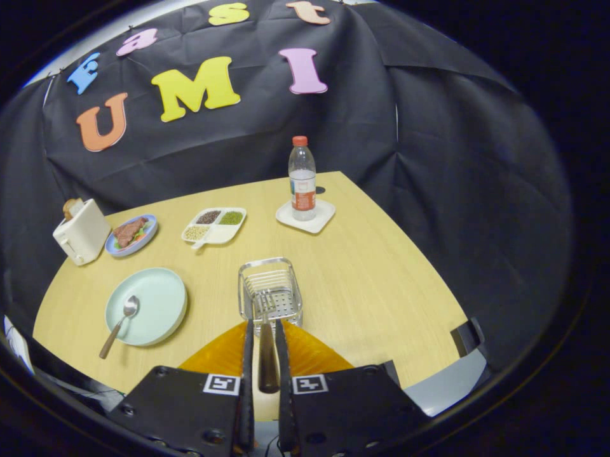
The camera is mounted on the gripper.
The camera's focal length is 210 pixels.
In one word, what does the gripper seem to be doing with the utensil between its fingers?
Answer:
Holding
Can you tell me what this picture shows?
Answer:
A gripper holds a utensil over a light wooden table set with a bottle, a toaster, plates of food and a spoon, in front of a black cloth decorated with colorful letters.
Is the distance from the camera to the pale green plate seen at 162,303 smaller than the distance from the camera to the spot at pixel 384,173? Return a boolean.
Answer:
True
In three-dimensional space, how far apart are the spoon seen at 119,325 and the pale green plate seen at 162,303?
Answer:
Approx. 0.116m.
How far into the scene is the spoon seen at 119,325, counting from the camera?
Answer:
Approx. 0.212m.
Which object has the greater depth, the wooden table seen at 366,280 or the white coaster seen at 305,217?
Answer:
The white coaster.
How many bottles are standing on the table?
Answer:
Just one
